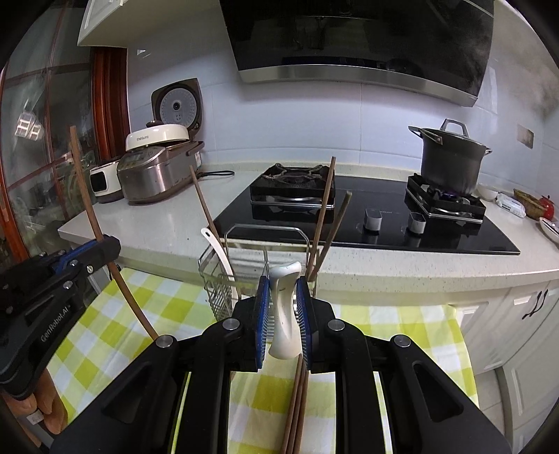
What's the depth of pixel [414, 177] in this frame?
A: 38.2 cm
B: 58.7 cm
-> B
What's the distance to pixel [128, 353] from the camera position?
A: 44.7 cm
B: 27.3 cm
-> B
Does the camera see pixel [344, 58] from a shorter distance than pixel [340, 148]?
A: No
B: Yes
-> B
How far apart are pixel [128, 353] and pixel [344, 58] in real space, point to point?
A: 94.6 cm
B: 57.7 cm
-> A
